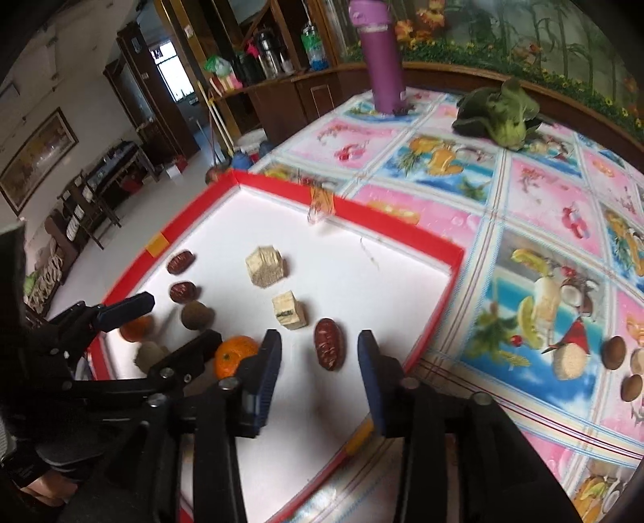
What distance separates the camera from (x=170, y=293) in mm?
180

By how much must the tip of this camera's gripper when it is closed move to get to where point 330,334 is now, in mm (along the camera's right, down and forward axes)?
(5, -2, 7)

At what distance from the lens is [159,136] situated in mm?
2714

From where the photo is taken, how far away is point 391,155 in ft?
0.863

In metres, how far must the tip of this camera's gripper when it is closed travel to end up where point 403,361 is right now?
0.050

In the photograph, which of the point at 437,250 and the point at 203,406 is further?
the point at 437,250

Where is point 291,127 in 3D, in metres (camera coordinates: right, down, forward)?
(-0.169, -0.876, 1.312)

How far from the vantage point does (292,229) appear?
213mm

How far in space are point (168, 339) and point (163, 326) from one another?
17mm

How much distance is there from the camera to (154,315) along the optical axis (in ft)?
0.628

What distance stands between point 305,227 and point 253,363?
5.51 inches

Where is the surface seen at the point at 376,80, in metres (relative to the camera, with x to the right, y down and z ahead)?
(0.094, -0.313, 0.307)

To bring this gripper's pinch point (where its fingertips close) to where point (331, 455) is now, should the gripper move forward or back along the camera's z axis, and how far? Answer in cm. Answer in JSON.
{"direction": "back", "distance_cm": 2.2}

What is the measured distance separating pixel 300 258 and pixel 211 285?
0.261ft

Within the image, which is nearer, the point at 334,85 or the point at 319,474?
the point at 319,474

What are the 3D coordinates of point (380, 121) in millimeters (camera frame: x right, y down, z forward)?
(98, -239, 334)

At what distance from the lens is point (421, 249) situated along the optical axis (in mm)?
161

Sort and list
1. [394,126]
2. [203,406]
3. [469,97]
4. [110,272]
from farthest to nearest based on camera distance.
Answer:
[110,272], [394,126], [469,97], [203,406]

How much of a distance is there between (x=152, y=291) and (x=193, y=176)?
2.655 metres

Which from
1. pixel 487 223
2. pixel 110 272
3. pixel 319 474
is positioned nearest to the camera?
pixel 319 474

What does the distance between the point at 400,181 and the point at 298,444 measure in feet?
0.785

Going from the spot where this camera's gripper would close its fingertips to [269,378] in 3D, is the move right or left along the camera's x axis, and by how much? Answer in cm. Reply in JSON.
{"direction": "left", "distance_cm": 2.1}

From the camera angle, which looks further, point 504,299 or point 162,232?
point 162,232

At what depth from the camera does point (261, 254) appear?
0.550 ft

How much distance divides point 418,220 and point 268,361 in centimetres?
16.4

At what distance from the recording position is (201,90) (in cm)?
135.0

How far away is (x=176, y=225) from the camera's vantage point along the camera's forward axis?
23.2cm
